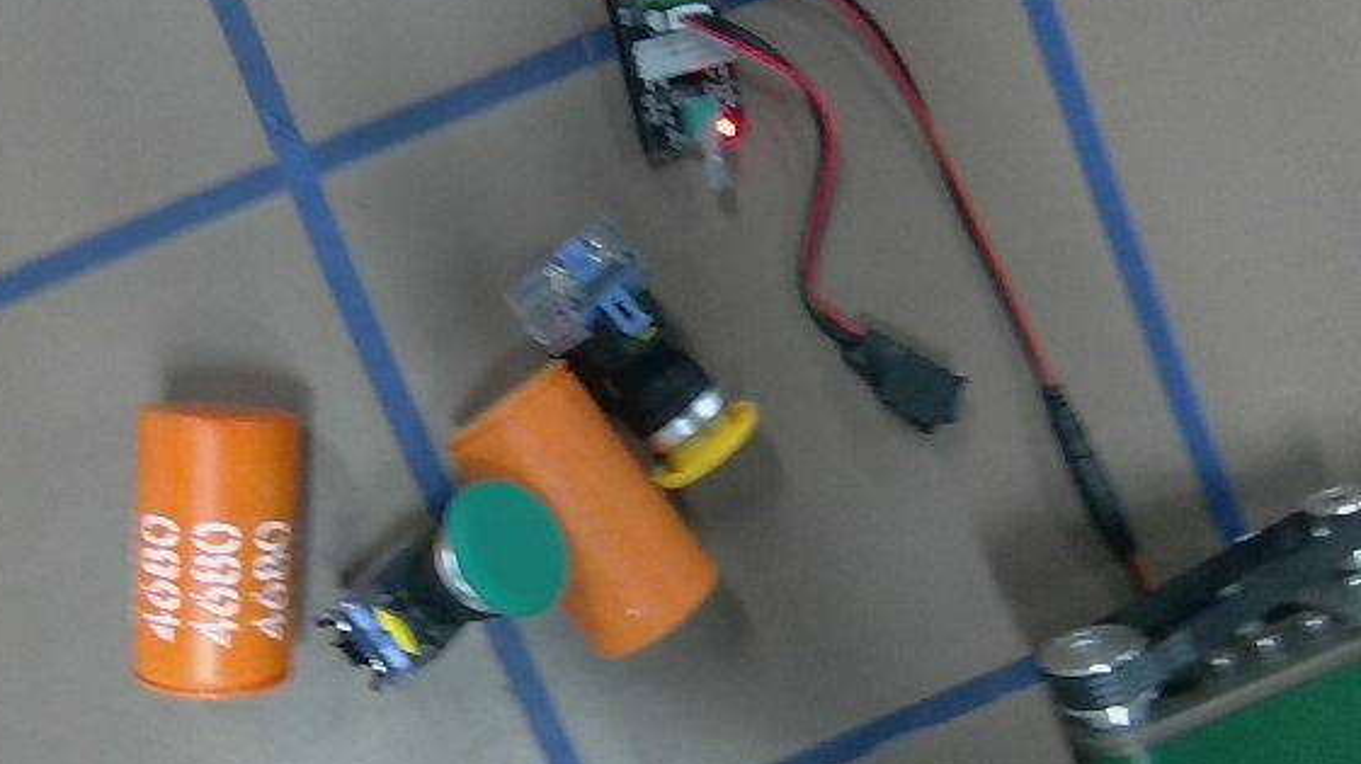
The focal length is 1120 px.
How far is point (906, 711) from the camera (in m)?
0.370
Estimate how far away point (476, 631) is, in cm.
36.4
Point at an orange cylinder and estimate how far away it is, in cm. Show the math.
Pixel: (641, 573)
Endpoints: (500, 399), (673, 630)
Size in the image = sqrt((673 - 500)^2 + (630 - 399)^2) = 289 px
Physical size ≈ 8.7 cm
Distance = focal length * physical size / size in the image = 1120 * 8.7 / 289 = 33.7 cm
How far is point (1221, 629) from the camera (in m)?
0.347
